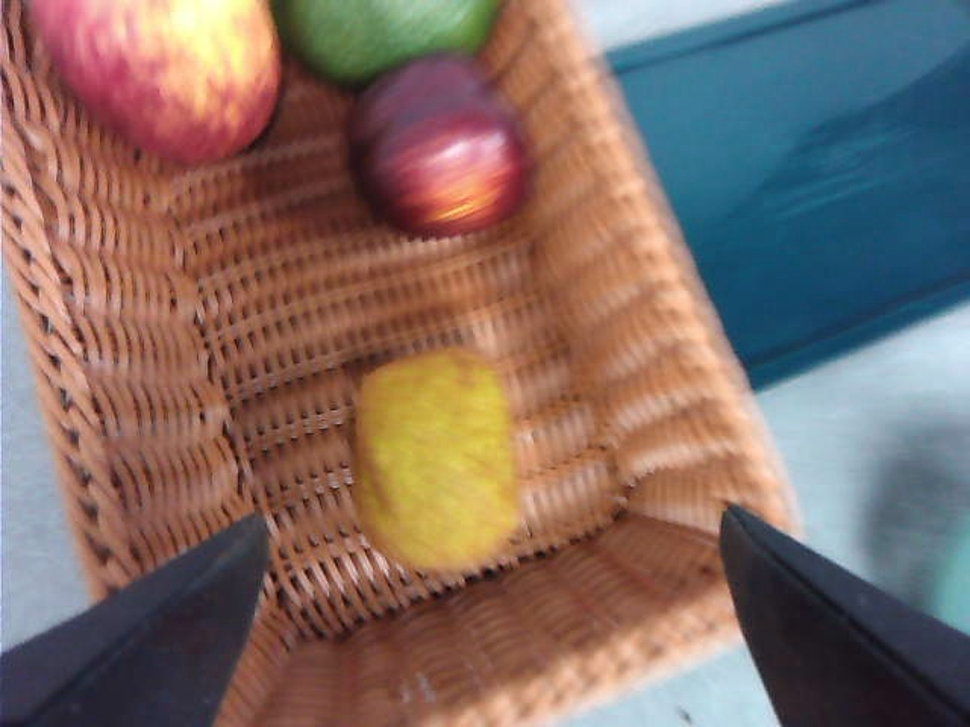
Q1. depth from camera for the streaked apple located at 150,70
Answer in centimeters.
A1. Approx. 21.2 centimeters

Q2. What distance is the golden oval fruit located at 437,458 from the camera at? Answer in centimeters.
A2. Approx. 20.5 centimeters

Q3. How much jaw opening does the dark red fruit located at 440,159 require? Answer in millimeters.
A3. Approx. 58 millimeters

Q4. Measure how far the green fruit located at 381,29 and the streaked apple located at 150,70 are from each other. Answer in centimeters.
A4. Approx. 7.6 centimeters

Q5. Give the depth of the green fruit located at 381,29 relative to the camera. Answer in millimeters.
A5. Approx. 240 millimeters

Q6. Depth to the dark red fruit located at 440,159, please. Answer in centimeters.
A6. Approx. 22.6 centimeters

